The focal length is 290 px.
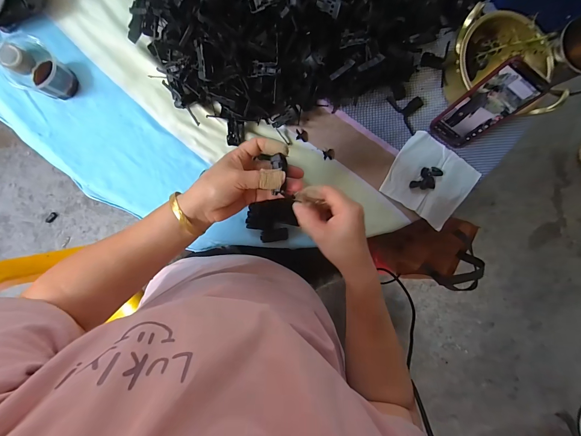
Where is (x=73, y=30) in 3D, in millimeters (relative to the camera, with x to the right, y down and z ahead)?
(-346, -299, 454)

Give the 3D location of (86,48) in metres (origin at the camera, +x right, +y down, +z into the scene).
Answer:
(-0.328, -0.271, 0.457)

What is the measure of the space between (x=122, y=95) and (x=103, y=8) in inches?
5.27

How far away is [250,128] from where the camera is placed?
493mm

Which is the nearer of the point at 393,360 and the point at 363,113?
the point at 393,360

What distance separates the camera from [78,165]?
46.2cm

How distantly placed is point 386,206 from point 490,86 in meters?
0.244

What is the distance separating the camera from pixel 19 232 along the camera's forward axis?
4.010 ft

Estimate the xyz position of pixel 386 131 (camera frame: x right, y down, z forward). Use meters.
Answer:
(0.180, -0.162, 0.533)

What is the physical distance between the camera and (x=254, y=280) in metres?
0.365

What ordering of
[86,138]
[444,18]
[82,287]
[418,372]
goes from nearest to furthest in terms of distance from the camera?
[82,287], [86,138], [444,18], [418,372]

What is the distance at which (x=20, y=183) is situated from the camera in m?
1.225

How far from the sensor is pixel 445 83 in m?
0.536

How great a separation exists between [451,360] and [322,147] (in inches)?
59.79

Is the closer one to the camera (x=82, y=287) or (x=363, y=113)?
(x=82, y=287)

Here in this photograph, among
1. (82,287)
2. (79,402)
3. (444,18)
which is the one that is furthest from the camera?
(444,18)

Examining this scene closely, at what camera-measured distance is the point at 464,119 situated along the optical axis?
0.504m

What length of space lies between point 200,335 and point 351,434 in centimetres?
13.0

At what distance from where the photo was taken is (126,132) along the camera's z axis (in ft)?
1.542

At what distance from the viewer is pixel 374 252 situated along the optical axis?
1.032m

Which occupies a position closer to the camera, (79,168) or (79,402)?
(79,402)

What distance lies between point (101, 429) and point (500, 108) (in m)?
0.613

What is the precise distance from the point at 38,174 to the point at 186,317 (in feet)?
4.655
